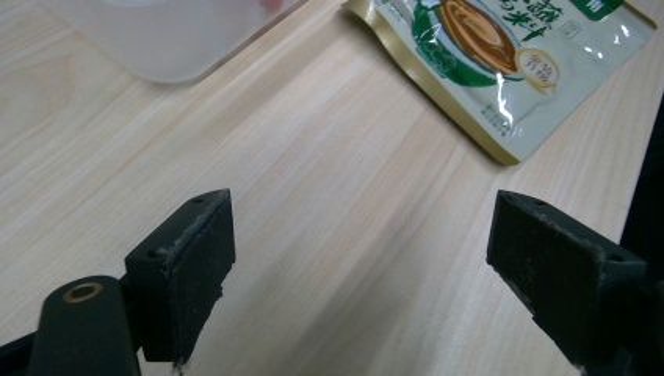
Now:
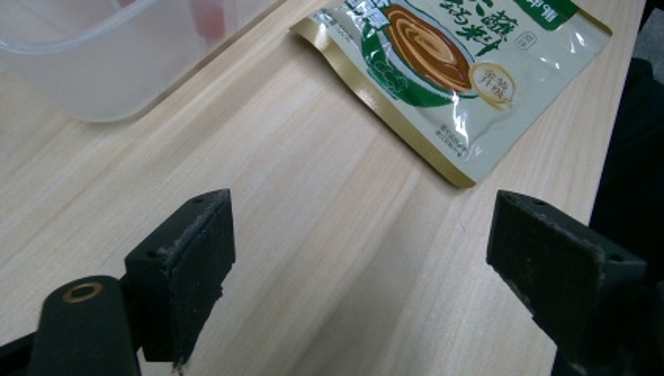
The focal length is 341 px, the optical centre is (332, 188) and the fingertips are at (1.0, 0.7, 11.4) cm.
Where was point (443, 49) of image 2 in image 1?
[491, 32]
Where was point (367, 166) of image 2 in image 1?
[414, 140]
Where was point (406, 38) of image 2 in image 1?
[456, 19]
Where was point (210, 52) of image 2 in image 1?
[266, 24]
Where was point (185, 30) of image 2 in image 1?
[248, 0]
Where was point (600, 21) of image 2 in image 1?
[645, 14]
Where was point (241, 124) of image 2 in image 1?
[295, 93]
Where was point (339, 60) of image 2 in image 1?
[390, 37]
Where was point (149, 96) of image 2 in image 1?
[208, 62]
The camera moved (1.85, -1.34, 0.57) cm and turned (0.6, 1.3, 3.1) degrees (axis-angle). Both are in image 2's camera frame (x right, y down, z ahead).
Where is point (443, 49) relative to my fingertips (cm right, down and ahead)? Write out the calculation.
In image 1: (491, 32)
Lens distortion: small
Corrected for the turn = (491, 32) rotated by (-0.6, -1.3, -3.1) degrees = (473, 30)
Disparity in x = 473 - 443 = 30 px
Pixels from centre = 473 - 332 = 141 px
Depth = (focal length * move right - pixels from centre * move ahead) / disparity = (341 * 1.85 - 141 * 0.57) / 30 = (630.85 - 80.37) / 30 = 550.48 / 30 = 18.3 cm
Right of the camera = (x - centre x) * depth / focal length = (443 - 332) * 18.3 / 341 = 6.0 cm
Down from the camera = (y - centre y) * depth / focal length = (49 - 188) * 18.3 / 341 = -7.5 cm
Offset = (right, down, depth) - fingertips = (6.0, -7.5, 18.3) - (1.0, 0.7, 11.4) = (5.0, -8.2, 6.9) cm
Between the fingers? no
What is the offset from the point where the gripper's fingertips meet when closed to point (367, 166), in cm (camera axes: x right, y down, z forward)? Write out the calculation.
In image 1: (414, 140)
Lens distortion: small
Corrected for the turn = (414, 140) rotated by (-0.6, -1.3, -3.1) degrees = (403, 140)
Disparity in x = 403 - 367 = 36 px
Pixels from centre = 403 - 332 = 71 px
Depth = (focal length * move right - pixels from centre * move ahead) / disparity = (341 * 1.85 - 71 * 0.57) / 36 = (630.85 - 40.47) / 36 = 590.38 / 36 = 16.4 cm
Right of the camera = (x - centre x) * depth / focal length = (367 - 332) * 16.4 / 341 = 1.7 cm
Down from the camera = (y - centre y) * depth / focal length = (166 - 188) * 16.4 / 341 = -1.1 cm
Offset = (right, down, depth) - fingertips = (1.7, -1.1, 16.4) - (1.0, 0.7, 11.4) = (0.7, -1.8, 5.0) cm
Between the fingers? no
